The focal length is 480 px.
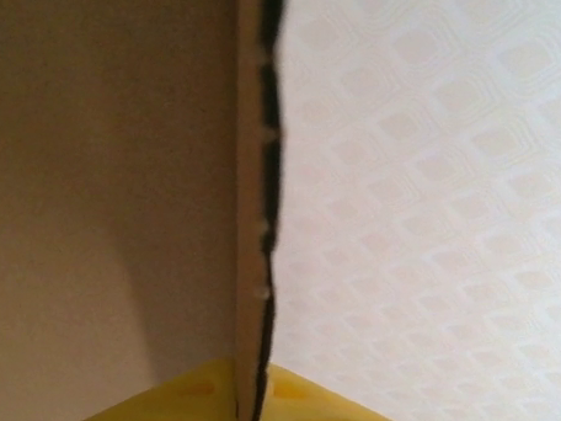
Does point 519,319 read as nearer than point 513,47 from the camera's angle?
No

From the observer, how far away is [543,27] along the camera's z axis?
326 mm

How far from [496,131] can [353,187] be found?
12.4cm

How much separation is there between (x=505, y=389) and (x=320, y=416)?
56.8cm

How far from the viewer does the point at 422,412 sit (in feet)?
2.077

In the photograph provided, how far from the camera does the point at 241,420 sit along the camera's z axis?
7.1 cm

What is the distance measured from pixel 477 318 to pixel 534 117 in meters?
0.221

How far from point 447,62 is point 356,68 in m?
0.064

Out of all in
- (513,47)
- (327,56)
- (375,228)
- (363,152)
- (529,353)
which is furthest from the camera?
(529,353)

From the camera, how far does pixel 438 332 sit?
528 mm

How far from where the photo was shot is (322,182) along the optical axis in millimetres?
453

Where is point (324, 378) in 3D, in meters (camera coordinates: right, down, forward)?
(0.060, 0.231, 0.656)

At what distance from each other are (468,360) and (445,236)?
180mm

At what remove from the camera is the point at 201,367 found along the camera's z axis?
8.7 cm

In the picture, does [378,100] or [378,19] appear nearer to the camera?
[378,19]

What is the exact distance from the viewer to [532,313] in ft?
1.542

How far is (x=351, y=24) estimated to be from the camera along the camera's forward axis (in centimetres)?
36.1

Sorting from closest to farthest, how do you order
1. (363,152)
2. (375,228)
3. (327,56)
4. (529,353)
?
1. (327,56)
2. (363,152)
3. (375,228)
4. (529,353)

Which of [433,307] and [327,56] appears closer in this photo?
[327,56]

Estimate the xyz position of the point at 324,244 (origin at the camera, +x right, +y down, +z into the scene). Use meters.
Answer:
(0.044, 0.035, 0.500)

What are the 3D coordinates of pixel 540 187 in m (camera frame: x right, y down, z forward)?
(0.201, -0.017, 0.391)

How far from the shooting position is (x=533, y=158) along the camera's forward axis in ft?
1.243

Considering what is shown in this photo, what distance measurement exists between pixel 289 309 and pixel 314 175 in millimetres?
205
